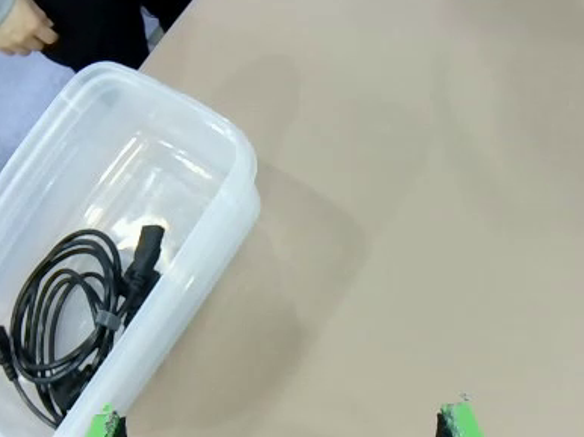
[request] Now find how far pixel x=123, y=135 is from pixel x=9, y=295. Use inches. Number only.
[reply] 8.0
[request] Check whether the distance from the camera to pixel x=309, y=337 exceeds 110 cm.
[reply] no
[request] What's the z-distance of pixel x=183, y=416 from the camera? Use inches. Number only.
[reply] 18.4
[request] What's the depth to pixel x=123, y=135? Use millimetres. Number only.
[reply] 543
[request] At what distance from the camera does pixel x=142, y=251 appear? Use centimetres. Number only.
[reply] 46.1
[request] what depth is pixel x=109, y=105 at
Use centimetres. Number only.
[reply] 50.2
